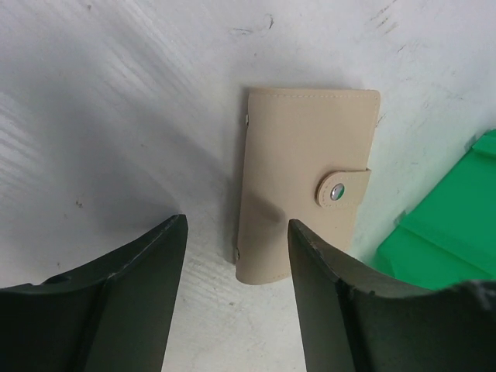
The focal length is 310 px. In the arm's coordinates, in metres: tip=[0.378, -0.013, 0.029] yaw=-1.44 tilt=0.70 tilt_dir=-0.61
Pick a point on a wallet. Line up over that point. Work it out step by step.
Wallet: pixel (308, 136)
Going straight down, the gripper lands at: (222, 210)
Gap right in the picture ~ 0.038 m
Gap up in the picture ~ 0.040 m
Picture right, in the arm's axes = (cos(yaw), sin(yaw)) = (cos(-1.44), sin(-1.44)) = (0.130, -0.991)
Picture up, in the arm's axes = (-sin(yaw), cos(yaw)) = (0.991, 0.130)
Move = gap right * picture right + gap up * picture up = 0.038 * (0.130, -0.991) + 0.040 * (0.991, 0.130) = (0.045, -0.032) m
New position = tip + move = (0.378, -0.013) + (0.045, -0.032) = (0.423, -0.045) m
Distance to move = sqrt(0.045**2 + (-0.032)**2) = 0.055 m
Lined up before the move (within 0.02 m)? 0.055 >= 0.02, so no
